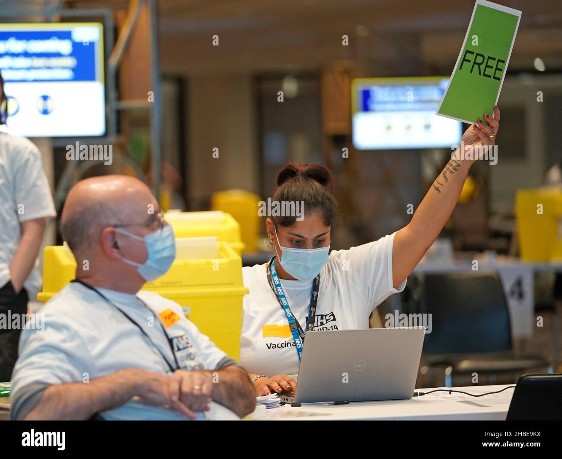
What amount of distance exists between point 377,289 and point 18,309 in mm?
1500

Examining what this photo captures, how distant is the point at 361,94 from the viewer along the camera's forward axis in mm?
8984

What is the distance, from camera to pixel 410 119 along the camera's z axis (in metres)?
8.89

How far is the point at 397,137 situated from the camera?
29.3 feet

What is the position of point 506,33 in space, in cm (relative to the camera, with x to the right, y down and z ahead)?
(68, -59, 223)

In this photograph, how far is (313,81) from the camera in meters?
14.9

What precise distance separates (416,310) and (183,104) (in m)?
10.6

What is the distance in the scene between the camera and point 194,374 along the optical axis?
1.64 m

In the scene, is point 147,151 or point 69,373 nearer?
point 69,373

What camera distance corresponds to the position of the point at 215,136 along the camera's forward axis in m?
14.8

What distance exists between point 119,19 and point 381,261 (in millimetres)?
4498

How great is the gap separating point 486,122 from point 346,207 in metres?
9.16

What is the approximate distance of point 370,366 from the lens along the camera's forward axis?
1978 millimetres

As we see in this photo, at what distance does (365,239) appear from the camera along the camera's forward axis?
34.9 ft

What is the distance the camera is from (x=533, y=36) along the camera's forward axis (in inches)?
415

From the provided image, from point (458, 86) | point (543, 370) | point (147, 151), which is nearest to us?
point (458, 86)

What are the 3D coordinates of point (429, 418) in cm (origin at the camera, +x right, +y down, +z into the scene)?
(36, 46, 181)

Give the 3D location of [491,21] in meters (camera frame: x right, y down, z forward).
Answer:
(0.63, -0.62, 2.21)

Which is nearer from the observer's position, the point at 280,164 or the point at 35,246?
the point at 35,246

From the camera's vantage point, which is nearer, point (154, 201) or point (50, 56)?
point (154, 201)

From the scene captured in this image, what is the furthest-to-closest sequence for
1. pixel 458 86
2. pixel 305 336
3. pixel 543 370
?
pixel 543 370 → pixel 458 86 → pixel 305 336

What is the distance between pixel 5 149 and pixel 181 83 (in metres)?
12.1

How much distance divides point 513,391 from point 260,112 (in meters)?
13.2
